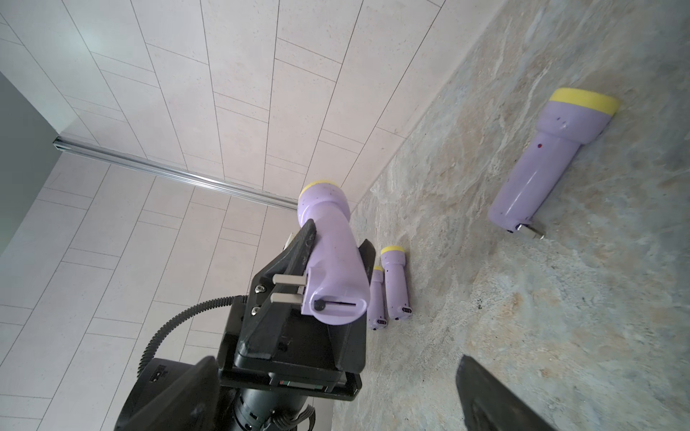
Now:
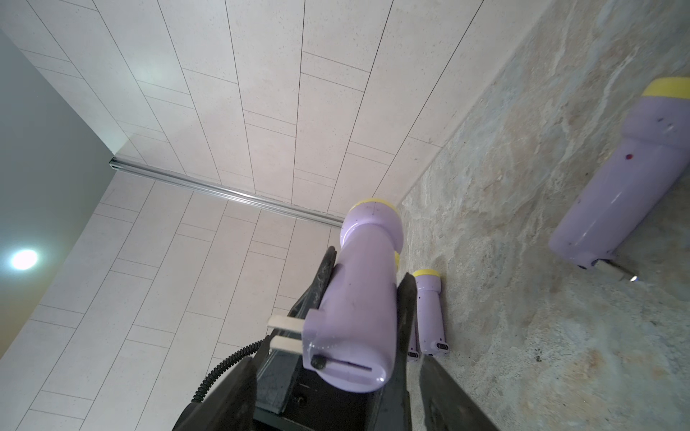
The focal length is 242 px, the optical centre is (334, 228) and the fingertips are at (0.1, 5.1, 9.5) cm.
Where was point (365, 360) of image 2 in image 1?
[355, 298]
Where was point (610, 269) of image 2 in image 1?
[527, 231]
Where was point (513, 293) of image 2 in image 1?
[462, 259]
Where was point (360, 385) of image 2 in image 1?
[346, 317]
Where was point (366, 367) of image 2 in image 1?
[352, 304]
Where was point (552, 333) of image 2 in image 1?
[489, 285]
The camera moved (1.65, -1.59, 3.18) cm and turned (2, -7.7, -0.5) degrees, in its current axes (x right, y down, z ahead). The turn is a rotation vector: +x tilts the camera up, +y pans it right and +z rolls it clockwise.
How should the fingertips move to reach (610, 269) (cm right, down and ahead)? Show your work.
Match in image 1: (527, 231)
Lens distortion: small, but non-square pixels can throw off triangulation
Estimated depth ≈ 18.1 cm
Right of the camera ≈ 20.8 cm
Down from the camera ≈ 2.8 cm
From the fingertips = (right, down, depth) - fingertips = (20.8, 2.8, 18.1) - (0.1, 5.1, 9.5) = (20.7, -2.3, 8.6) cm
Between the fingers? no
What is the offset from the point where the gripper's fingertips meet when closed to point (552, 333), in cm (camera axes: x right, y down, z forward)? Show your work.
Match in image 1: (489, 285)
Lens distortion: small, but non-square pixels can throw off triangulation
Estimated depth ≈ 22.3 cm
Right of the camera ≈ 20.2 cm
Down from the camera ≈ 9.0 cm
From the fingertips = (right, down, depth) - fingertips = (20.2, 9.0, 22.3) - (0.1, 5.1, 9.5) = (20.1, 3.9, 12.8) cm
Between the fingers? no
